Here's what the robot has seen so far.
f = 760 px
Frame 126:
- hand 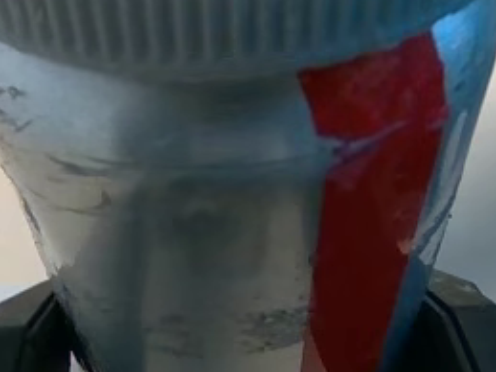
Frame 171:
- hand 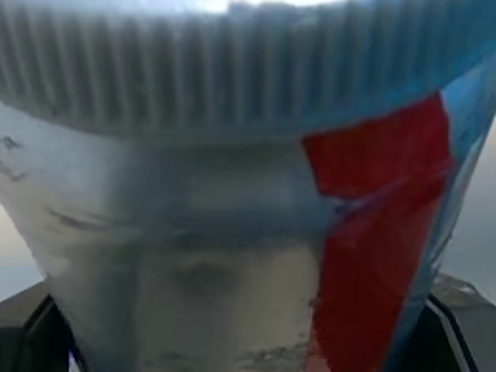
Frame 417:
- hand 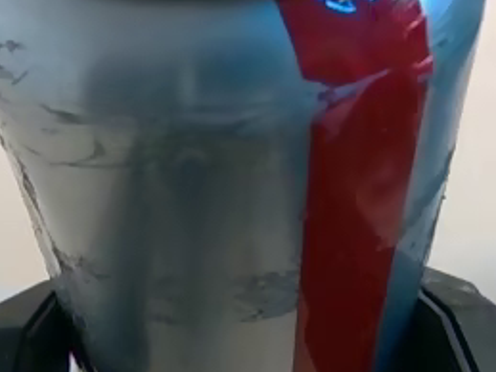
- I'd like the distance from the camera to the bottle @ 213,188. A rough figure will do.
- 75 mm.
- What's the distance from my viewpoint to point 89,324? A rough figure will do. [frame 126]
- 99 mm.
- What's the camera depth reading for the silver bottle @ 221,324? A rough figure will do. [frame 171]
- 84 mm.
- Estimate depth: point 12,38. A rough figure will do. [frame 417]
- 74 mm.
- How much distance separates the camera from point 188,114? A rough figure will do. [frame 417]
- 70 mm.
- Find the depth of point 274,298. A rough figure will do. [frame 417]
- 88 mm.
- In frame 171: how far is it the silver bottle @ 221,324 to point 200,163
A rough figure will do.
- 25 mm.
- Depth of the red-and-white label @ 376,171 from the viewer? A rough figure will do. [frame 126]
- 76 mm.
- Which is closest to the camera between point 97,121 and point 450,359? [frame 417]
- Point 97,121.
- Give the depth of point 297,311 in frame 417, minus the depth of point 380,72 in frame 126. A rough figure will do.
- 21 mm.
